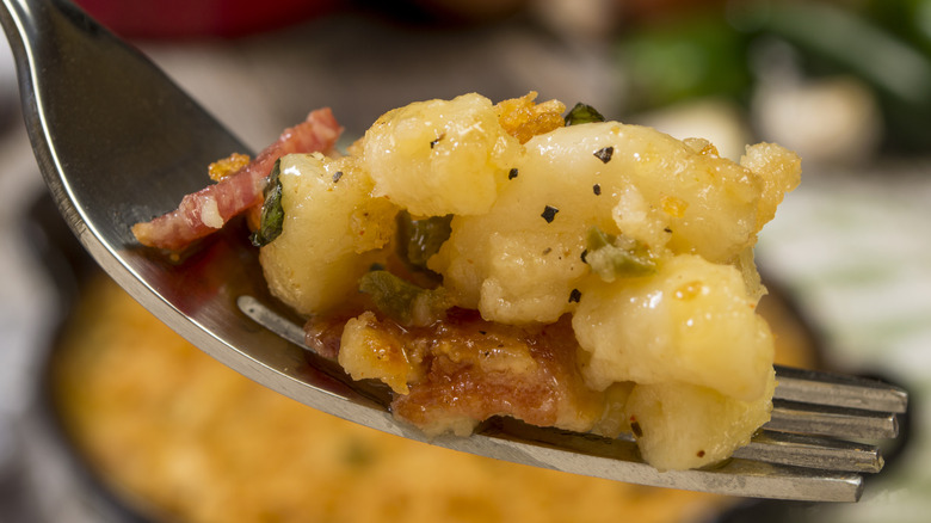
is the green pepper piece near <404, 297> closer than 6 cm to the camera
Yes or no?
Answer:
No
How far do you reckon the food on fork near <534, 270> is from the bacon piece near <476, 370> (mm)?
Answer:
About 9 mm
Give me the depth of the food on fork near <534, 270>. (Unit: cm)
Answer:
About 9.0 cm
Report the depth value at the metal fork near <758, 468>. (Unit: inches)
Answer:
About 3.8 in
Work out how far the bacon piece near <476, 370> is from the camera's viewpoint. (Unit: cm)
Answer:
About 9.3 cm
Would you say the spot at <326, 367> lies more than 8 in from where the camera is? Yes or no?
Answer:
No
